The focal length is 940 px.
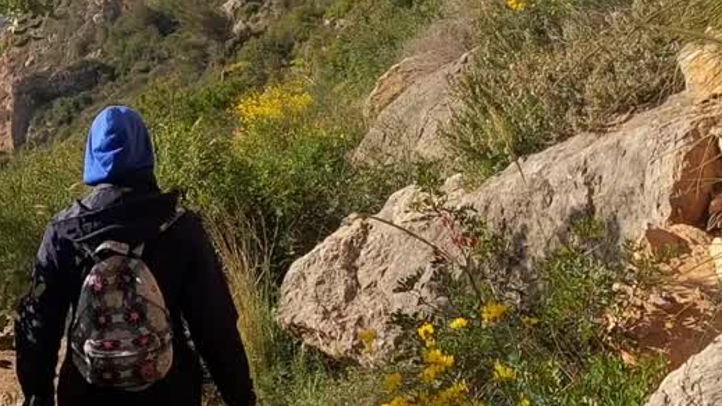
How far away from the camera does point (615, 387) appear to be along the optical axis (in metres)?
2.74

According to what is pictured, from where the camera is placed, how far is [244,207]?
5.32 meters

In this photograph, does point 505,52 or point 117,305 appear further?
point 505,52

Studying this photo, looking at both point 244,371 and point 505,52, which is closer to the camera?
point 244,371

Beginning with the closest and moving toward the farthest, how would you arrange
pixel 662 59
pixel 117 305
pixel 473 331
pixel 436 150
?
pixel 117 305 → pixel 473 331 → pixel 662 59 → pixel 436 150

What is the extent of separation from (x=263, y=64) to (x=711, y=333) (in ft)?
60.0

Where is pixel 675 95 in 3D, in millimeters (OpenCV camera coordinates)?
(1357, -485, 4234)

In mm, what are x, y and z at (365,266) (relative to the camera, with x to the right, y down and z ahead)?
(6, 259, 4072)

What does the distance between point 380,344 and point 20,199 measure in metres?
3.56

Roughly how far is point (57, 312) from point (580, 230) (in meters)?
1.99

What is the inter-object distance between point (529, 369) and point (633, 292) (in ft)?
2.98

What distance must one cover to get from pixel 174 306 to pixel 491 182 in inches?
77.2

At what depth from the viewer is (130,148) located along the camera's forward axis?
2.55 m

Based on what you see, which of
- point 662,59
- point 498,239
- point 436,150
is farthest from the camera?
point 436,150

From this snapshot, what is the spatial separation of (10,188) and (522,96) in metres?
3.76

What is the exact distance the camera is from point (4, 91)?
3.98 metres

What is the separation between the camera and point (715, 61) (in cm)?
356

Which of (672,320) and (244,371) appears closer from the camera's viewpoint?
(244,371)

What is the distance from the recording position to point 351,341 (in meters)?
3.89

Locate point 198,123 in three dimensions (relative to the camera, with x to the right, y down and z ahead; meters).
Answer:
(-1.06, -0.52, 5.94)

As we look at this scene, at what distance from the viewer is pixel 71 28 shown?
36234mm

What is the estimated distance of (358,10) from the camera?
1915 centimetres

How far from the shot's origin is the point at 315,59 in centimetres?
1559
